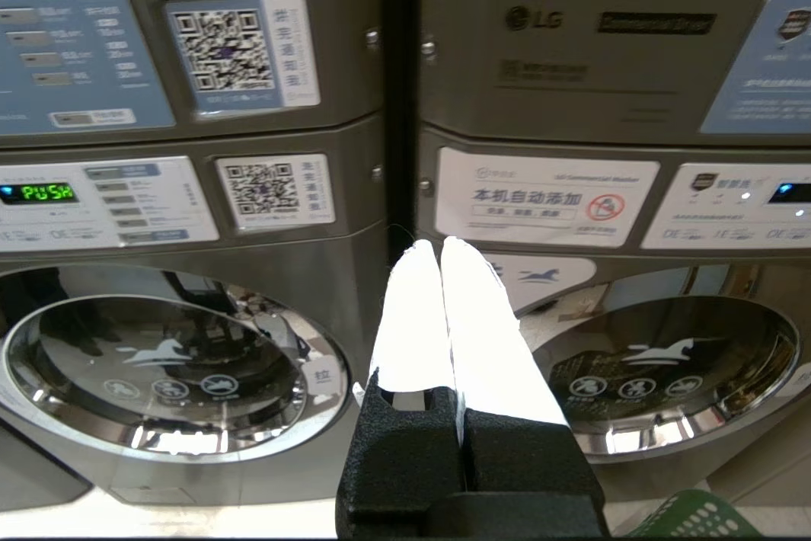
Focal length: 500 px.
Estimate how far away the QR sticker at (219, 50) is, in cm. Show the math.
Actual size: about 6.4 cm
Endpoints: (182, 53), (267, 48)
Size in pixels = sqrt((267 - 182)^2 + (53 - 48)^2) = 85 px
Depth = focal length * actual size / size in pixels = 500 * 6.4 / 85 = 37.6 cm
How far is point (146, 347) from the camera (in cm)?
67.3
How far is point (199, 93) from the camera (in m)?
0.395
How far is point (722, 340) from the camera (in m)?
0.669
